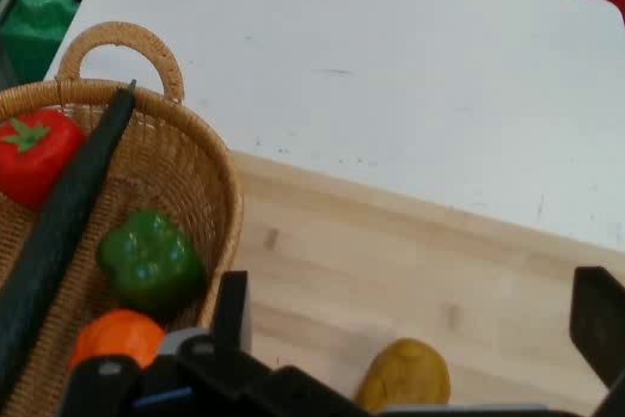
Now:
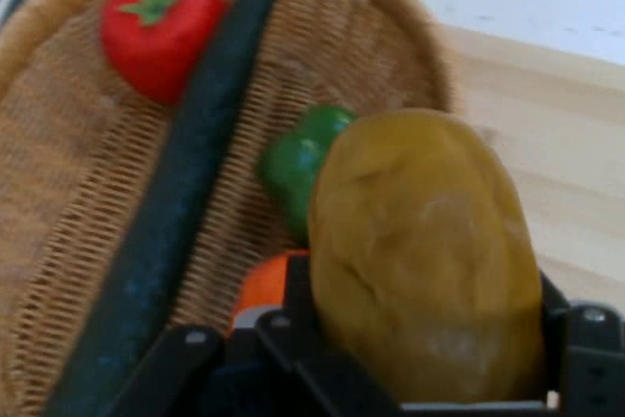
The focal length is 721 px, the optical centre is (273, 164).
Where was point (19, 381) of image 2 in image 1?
out of view
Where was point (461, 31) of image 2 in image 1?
[263, 162]
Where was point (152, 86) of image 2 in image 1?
[23, 196]
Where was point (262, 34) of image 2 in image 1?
[109, 159]
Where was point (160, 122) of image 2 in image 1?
[27, 223]
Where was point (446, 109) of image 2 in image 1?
[231, 213]
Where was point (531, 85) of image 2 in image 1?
[308, 201]
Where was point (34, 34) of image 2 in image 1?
out of view
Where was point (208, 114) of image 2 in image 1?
[64, 216]
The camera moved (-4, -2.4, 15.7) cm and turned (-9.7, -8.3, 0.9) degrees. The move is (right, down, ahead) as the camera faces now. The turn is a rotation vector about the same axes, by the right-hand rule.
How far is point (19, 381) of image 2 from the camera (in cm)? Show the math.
In image 1: out of view, so can't triangulate
Depth ≈ 37.5 cm
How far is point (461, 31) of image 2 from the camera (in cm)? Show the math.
In image 1: (263, 162)
Lens distortion: small
Corrected for the turn = (263, 162) rotated by (9.7, 8.3, -0.9) degrees = (368, 37)
Parallax in x = 368 − 461 = -93 px
Pixels from centre = 368 − 273 = 95 px
Depth = (focal length × move right − pixels from centre × move ahead) ÷ parallax = (721 × (-4) − 95 × 15.7) ÷ (-93) = (-2884 − 1491.5) ÷ (-93) = -4375.5 ÷ (-93) = 47.0 cm
